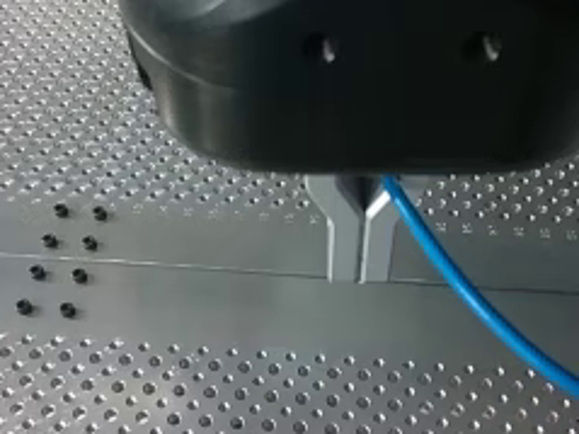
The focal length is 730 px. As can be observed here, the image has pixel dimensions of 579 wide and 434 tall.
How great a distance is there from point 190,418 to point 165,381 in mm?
31

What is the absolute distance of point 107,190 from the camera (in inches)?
23.38

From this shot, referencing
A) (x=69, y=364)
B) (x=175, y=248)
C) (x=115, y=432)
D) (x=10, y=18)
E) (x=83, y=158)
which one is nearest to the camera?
(x=115, y=432)

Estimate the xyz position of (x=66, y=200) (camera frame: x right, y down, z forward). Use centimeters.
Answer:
(-17.6, -1.3, 58.7)

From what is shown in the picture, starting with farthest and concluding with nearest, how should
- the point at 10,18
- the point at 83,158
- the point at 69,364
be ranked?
1. the point at 10,18
2. the point at 83,158
3. the point at 69,364

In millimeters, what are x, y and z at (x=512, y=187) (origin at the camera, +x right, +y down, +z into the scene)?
(182, -24, 599)

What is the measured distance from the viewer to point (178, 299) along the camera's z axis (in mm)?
525

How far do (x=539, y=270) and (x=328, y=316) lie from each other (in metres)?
0.164

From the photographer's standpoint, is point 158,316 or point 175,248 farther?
point 175,248

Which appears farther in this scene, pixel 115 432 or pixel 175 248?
pixel 175 248

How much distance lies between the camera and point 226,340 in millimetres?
502

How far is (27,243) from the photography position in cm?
55.8

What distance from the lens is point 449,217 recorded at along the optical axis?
1.895 ft

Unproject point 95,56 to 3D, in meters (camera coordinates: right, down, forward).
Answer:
(-0.184, -0.152, 0.708)

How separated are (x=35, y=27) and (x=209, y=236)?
1.069ft

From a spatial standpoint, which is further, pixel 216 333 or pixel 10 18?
pixel 10 18

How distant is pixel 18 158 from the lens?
2.023 ft

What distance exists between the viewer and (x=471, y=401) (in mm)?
477

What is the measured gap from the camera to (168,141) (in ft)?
2.077

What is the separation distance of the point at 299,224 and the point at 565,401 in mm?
228

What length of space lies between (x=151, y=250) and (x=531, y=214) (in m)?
0.298

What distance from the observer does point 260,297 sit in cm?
52.7

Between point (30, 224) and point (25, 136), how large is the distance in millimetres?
101
